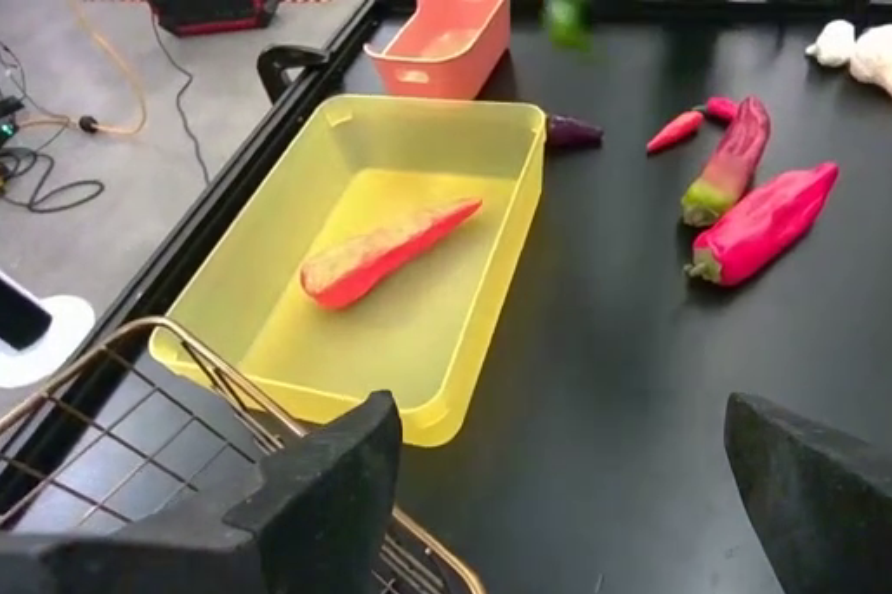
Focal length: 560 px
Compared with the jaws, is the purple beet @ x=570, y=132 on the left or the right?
Right.
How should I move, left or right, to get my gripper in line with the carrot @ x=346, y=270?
Left.
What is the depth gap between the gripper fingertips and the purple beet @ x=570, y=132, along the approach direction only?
Around 40.0 centimeters.
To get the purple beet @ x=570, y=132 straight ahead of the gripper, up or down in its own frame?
Up.
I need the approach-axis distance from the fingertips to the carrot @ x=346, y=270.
Around 27.9 centimeters.
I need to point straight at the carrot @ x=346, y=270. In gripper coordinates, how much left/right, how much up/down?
Left: 12.8 centimeters / down: 4.6 centimeters.
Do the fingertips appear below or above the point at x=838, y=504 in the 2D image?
Above.
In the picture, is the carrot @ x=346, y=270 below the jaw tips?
No.
